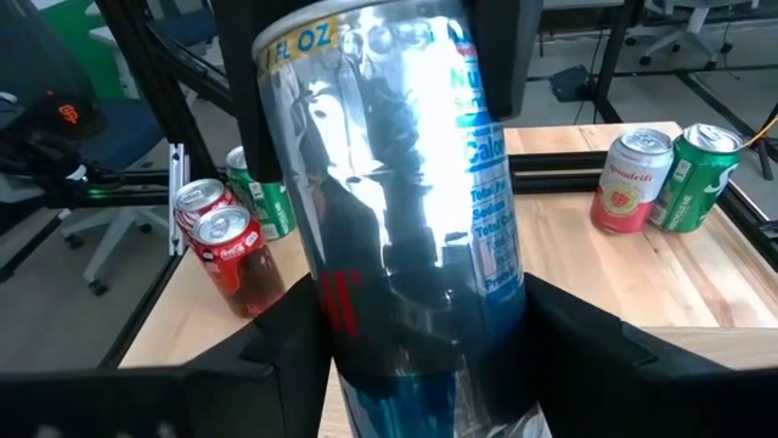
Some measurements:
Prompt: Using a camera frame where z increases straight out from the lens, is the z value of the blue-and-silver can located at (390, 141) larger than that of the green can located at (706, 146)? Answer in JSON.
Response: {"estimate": "no"}

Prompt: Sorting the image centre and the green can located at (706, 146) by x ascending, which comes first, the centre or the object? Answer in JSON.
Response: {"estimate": "the centre"}

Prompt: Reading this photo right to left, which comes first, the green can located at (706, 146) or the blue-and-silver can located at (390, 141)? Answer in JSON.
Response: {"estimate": "the green can"}

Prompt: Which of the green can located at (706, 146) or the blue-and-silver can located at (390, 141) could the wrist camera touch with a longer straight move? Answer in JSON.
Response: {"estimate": "the green can"}

